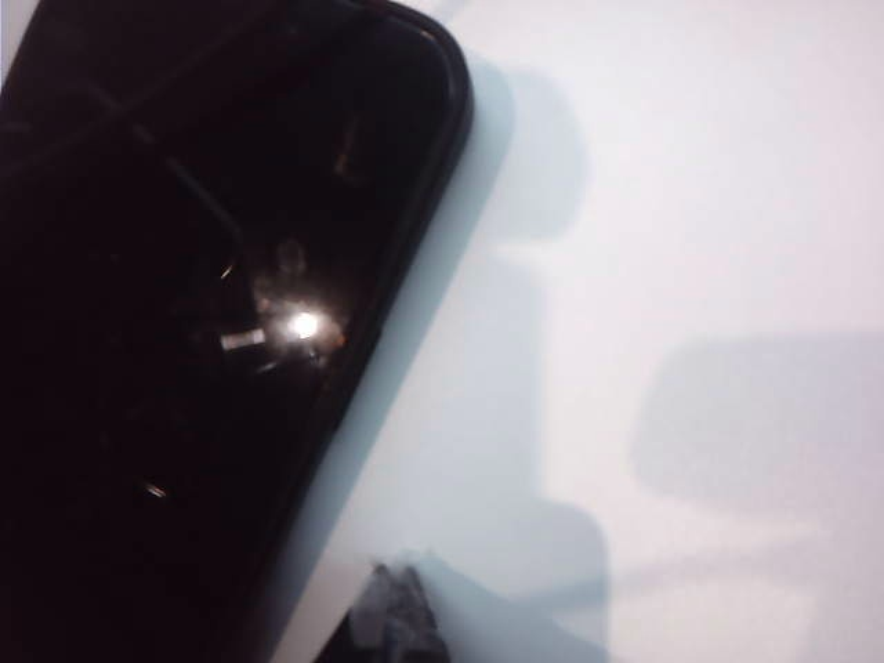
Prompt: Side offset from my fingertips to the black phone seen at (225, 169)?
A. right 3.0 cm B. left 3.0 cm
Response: B

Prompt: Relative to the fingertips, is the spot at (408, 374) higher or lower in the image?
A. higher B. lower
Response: A

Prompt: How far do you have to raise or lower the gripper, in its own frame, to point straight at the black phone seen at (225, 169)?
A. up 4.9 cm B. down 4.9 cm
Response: A

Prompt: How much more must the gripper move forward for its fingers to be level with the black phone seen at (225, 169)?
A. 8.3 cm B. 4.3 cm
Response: B

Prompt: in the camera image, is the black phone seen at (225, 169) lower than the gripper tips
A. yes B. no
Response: B

